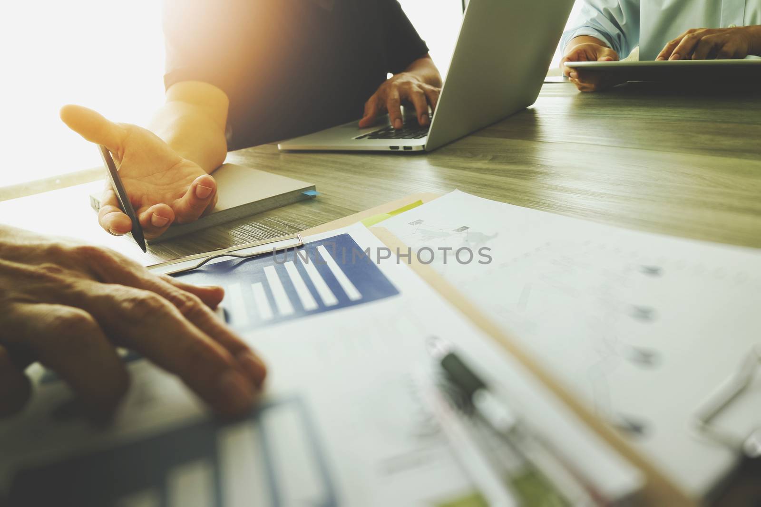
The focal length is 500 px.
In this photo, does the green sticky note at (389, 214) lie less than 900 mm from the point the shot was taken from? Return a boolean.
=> True
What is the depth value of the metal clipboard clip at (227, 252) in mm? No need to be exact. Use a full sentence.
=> In this image, the depth of the metal clipboard clip at (227, 252) is roughly 361 mm.
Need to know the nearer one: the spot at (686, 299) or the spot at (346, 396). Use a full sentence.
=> Measured from the camera, the closer of the spot at (686, 299) and the spot at (346, 396) is the spot at (346, 396).
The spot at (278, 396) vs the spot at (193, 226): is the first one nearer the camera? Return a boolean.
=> True
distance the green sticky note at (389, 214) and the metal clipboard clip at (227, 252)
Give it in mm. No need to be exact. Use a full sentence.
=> In the real scene, the green sticky note at (389, 214) and the metal clipboard clip at (227, 252) are separated by 124 mm, point to point.
